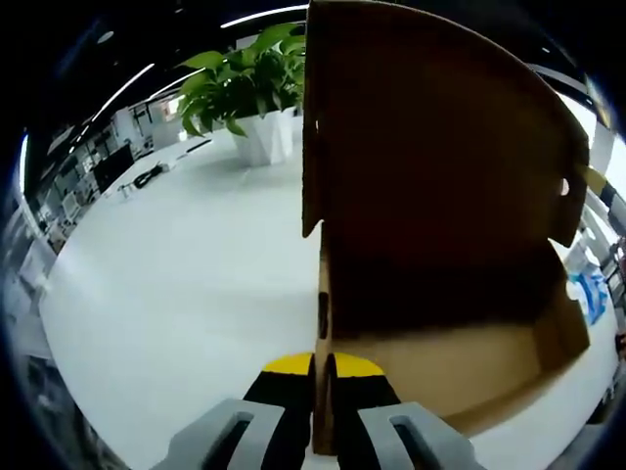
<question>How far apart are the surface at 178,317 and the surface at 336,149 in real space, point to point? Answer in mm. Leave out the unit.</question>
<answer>249</answer>
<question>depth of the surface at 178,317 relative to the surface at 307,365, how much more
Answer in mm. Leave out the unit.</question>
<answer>110</answer>
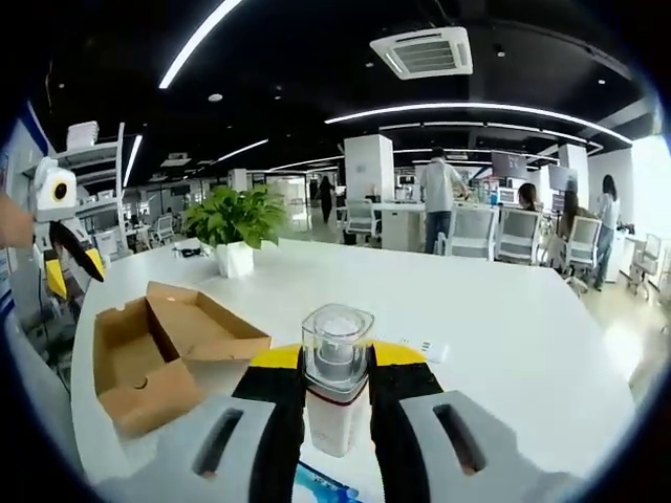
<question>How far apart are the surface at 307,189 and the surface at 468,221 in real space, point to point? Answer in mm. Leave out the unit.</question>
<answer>4355</answer>
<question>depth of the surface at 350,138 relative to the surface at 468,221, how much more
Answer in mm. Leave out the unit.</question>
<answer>3605</answer>
